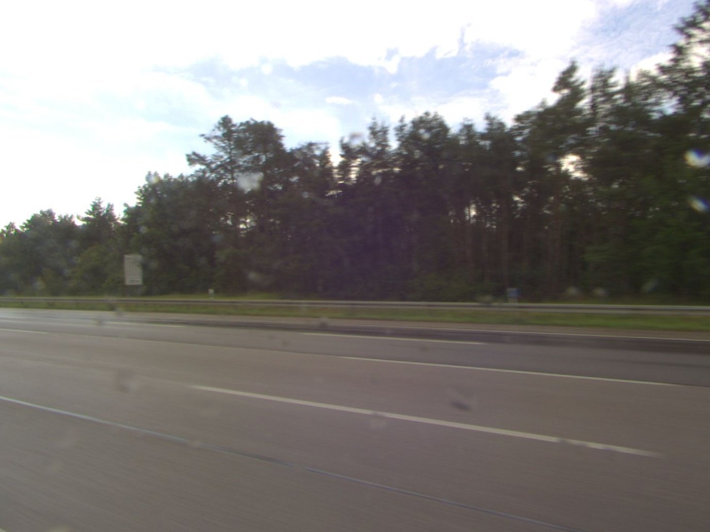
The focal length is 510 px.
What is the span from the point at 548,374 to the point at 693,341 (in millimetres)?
7915

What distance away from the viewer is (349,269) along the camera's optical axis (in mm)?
37060

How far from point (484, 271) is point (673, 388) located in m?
34.8

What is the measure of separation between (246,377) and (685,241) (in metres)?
23.9

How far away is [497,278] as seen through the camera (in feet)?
133

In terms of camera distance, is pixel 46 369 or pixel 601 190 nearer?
pixel 46 369

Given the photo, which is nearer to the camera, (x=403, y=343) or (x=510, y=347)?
(x=510, y=347)

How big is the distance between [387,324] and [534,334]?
6.41 m

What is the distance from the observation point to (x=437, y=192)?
36.5m

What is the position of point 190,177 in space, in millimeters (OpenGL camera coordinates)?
(-15946, 8215, -50034)

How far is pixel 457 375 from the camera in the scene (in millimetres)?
8493

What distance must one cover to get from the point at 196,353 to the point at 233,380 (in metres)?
3.74

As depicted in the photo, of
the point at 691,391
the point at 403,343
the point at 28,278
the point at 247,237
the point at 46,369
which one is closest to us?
the point at 691,391

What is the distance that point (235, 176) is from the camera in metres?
45.3

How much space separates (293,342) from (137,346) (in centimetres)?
403

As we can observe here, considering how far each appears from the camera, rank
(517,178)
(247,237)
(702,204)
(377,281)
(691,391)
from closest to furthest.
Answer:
(691,391)
(702,204)
(377,281)
(517,178)
(247,237)

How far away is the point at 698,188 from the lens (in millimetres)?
24884

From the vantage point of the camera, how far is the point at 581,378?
818 centimetres

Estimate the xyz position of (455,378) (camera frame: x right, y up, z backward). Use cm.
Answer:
(166, -178, -821)

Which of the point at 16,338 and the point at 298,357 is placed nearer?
the point at 298,357

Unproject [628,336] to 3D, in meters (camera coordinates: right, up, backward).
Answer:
(8.35, -2.08, -15.18)

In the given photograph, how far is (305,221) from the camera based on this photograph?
39038mm

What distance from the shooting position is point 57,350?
1224 cm
